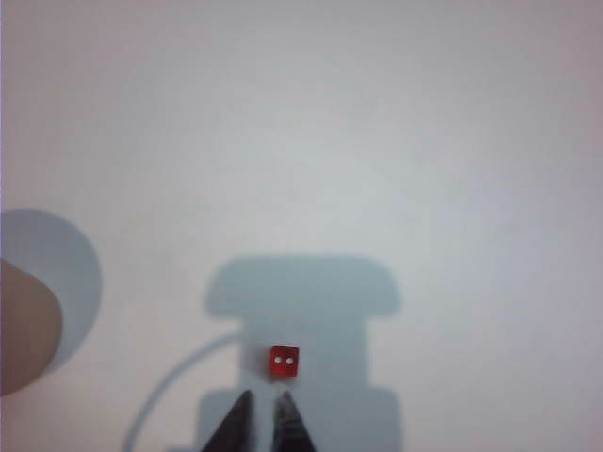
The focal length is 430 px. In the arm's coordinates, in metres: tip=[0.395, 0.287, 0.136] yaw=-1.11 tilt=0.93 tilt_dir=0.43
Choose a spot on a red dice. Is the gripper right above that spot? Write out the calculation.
Red dice: pixel (284, 355)
Where the gripper would land: (278, 392)
Gap right in the picture: about 0.002 m
Gap up in the picture: about 0.013 m
Picture right, in the arm's axes = (cos(yaw), sin(yaw)) = (cos(-1.11), sin(-1.11)) = (0.445, -0.896)
Picture up, in the arm's axes = (-sin(yaw), cos(yaw)) = (0.896, 0.445)
Move = gap right * picture right + gap up * picture up = 0.002 * (0.445, -0.896) + 0.013 * (0.896, 0.445) = (0.013, 0.004) m
Goal = tip + move = (0.395, 0.287) + (0.013, 0.004) = (0.408, 0.291) m
Length of the move = sqrt(0.013^2 + 0.004^2) = 0.014 m
Lined up (within 0.02 m)? 0.014 < 0.02, so yes
